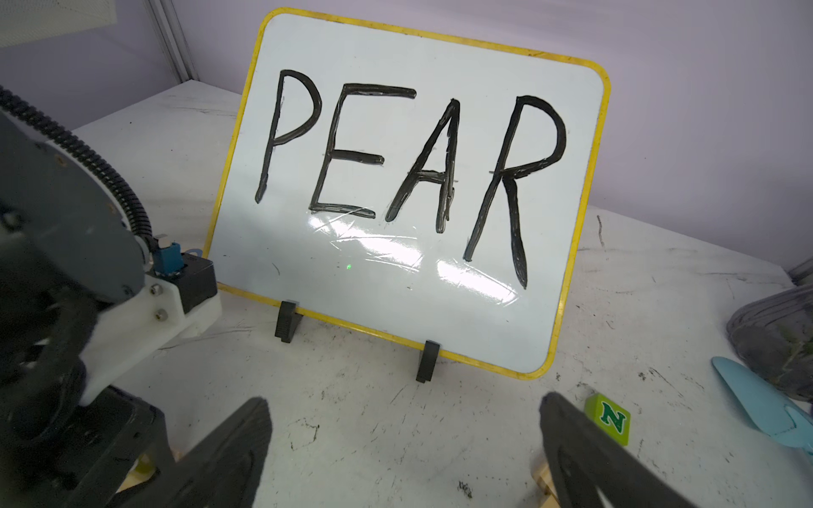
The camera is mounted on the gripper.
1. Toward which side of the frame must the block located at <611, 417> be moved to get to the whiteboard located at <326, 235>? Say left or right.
left
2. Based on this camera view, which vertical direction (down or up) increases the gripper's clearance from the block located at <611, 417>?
up
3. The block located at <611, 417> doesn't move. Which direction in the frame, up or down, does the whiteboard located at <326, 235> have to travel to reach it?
down
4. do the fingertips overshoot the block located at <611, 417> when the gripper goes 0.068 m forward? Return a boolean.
false
